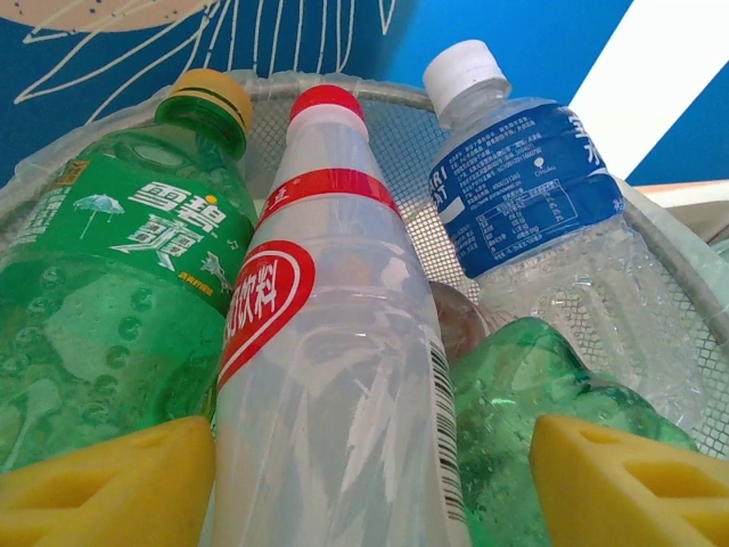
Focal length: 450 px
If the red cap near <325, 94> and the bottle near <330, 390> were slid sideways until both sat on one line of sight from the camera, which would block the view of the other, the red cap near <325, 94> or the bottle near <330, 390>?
the bottle
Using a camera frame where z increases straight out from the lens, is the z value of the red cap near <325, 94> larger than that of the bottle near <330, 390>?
yes
